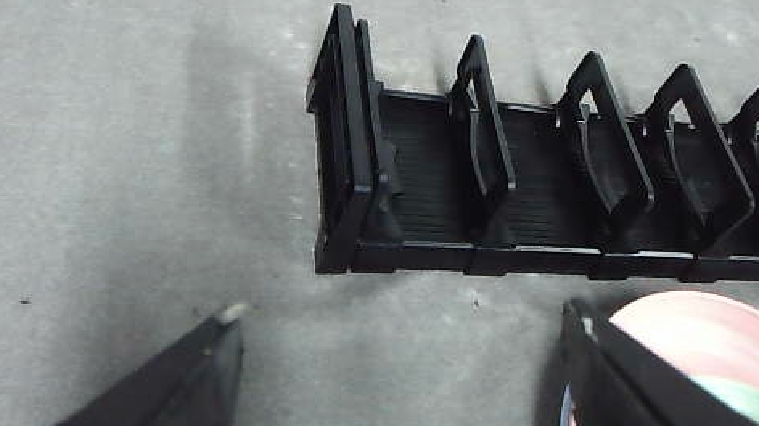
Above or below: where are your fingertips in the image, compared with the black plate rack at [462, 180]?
Below.

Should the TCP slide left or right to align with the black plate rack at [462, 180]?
Right.

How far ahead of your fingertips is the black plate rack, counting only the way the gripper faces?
11.6 in.

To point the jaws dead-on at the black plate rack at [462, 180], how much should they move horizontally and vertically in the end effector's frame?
Right 1.3 in; down 3.8 in.

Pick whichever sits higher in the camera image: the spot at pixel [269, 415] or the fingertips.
The fingertips.

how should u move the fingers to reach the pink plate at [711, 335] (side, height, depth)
Right 6.7 in; down 6.6 in; forward 9.5 in.

